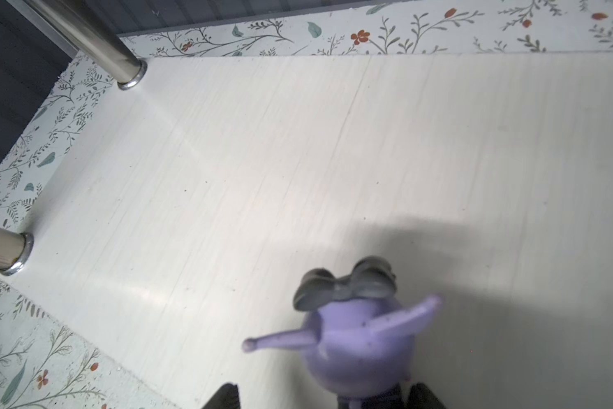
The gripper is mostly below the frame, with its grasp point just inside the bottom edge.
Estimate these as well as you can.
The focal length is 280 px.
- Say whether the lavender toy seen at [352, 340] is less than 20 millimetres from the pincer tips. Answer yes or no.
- No.
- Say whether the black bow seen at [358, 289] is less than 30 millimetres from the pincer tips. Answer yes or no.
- No.
